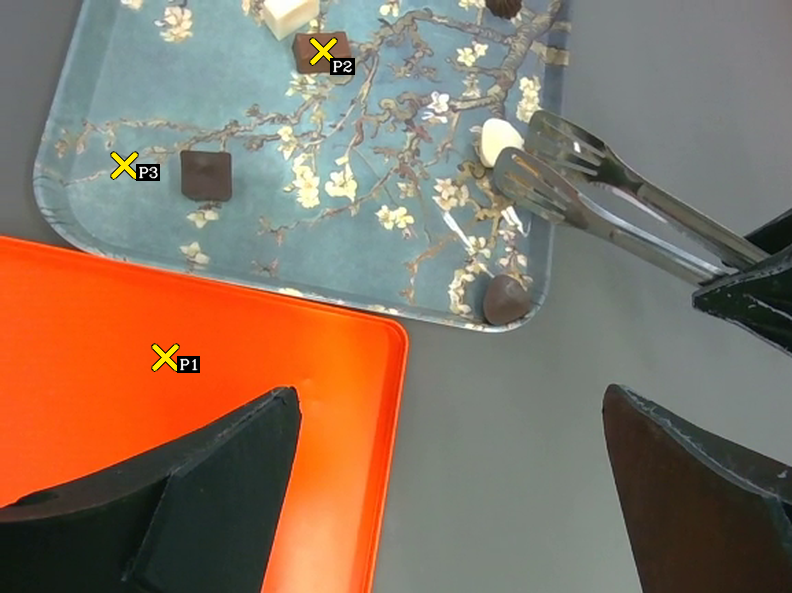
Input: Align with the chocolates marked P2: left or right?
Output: Left
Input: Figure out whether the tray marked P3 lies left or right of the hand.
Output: Left
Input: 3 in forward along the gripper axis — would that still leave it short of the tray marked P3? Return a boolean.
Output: True
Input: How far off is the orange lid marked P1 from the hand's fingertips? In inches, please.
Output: 8.6 in
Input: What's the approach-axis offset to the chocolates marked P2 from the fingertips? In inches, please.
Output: 10.8 in
